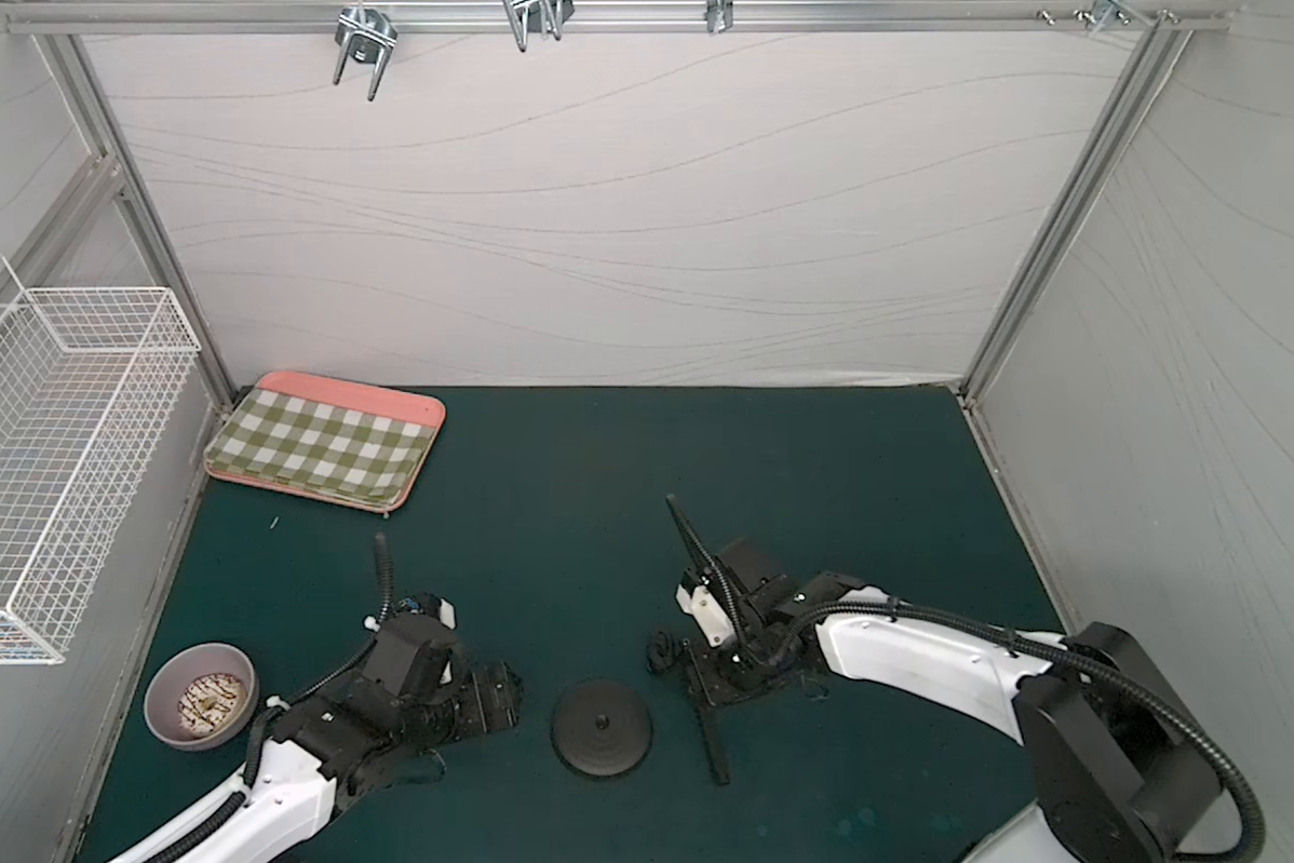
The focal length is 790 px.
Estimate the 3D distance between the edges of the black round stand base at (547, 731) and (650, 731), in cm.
11.6
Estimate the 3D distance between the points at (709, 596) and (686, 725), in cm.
22.2
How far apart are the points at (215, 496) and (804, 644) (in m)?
0.851
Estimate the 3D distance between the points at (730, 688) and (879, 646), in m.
0.240
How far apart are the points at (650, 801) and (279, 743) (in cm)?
43.9
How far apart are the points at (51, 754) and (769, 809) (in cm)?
77.6
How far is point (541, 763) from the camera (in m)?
0.876
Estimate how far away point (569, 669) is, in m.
0.931
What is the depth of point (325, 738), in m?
0.601
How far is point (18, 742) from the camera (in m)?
0.796
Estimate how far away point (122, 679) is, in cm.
99.1
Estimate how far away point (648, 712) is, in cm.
90.2
